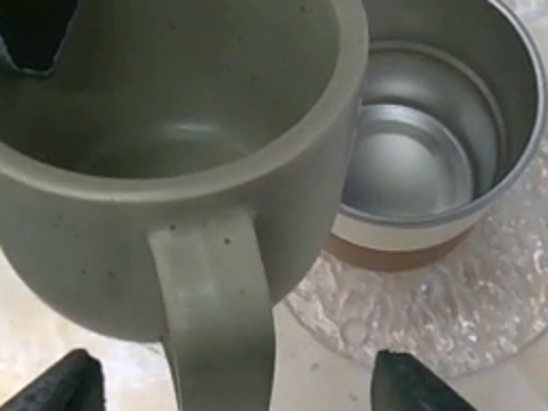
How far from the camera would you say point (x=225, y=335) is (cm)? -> Roughly 11.9 cm.
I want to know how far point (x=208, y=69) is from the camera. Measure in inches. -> Its depth is about 6.7 in.
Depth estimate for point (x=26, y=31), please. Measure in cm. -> Approximately 14.9 cm.
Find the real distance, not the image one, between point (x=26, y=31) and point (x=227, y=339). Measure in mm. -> roughly 63 mm
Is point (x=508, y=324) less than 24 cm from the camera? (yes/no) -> No
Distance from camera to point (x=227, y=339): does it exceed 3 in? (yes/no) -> Yes
